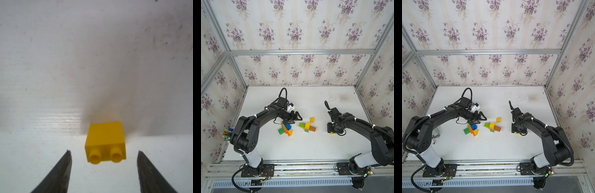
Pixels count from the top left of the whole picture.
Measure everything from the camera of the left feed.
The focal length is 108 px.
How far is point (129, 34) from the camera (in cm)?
8.7
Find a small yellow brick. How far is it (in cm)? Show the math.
Location: (105, 133)
Endpoints: (85, 145), (125, 141)
Apparent size = sqrt((125 - 85)^2 + (145 - 141)^2) = 40 px
Actual size ≈ 3.2 cm
Depth = focal length * actual size / apparent size = 108 * 3.2 / 40 = 8.6 cm
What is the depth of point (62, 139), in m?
0.119
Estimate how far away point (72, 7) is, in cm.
8.2
